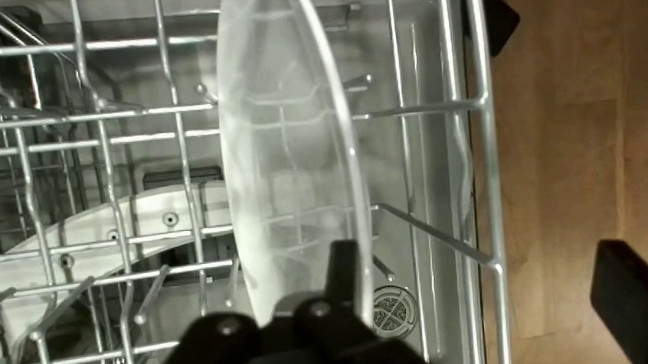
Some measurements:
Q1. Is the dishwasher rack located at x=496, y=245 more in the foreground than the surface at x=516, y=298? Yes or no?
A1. Yes.

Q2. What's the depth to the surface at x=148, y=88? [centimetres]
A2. 71.9 centimetres, roughly.

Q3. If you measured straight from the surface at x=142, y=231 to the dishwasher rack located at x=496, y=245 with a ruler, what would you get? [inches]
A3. Approximately 9.5 inches.

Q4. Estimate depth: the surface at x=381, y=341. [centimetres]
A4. I'd estimate 10.0 centimetres.

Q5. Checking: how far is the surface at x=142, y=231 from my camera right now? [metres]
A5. Somewhere near 0.356 metres.

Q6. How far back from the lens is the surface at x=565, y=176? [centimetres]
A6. Depth: 96.0 centimetres.

